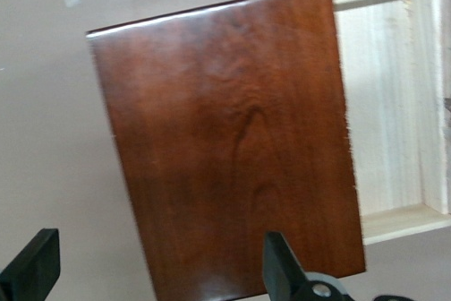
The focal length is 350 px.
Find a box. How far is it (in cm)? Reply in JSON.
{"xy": [226, 139], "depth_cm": 37.7}
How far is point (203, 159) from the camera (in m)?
0.381
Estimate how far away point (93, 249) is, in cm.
62.1
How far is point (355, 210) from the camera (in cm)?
39.7
